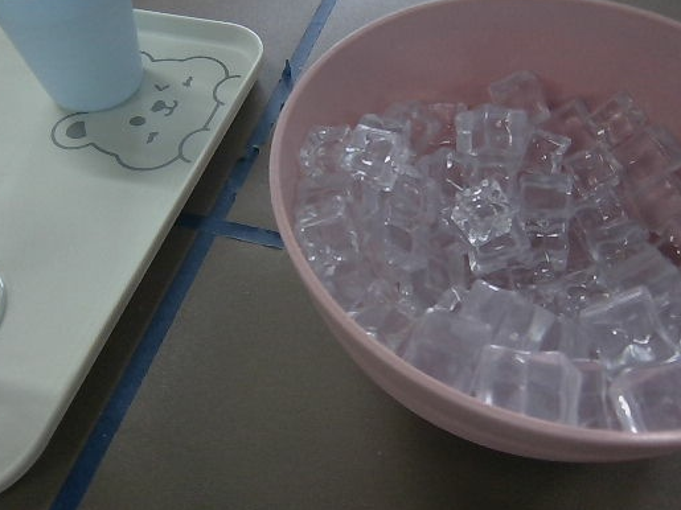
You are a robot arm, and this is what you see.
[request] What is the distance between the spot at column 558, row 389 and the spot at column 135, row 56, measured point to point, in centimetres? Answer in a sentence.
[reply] The 3D distance between the spot at column 558, row 389 and the spot at column 135, row 56 comes to 30.6 cm.
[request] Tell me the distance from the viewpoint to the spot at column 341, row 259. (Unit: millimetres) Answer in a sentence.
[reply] Along the camera's viewing axis, the spot at column 341, row 259 is 211 mm out.
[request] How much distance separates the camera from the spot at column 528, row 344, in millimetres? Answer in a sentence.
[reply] The spot at column 528, row 344 lies at roughly 198 mm from the camera.
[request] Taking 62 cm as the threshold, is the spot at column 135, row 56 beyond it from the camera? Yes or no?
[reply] no
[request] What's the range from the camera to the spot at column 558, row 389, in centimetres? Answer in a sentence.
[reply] Relative to the camera, the spot at column 558, row 389 sits at a depth of 17.4 cm.
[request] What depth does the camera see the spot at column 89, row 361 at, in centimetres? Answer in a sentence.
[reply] From where the picture was taken, the spot at column 89, row 361 is about 26.0 cm away.
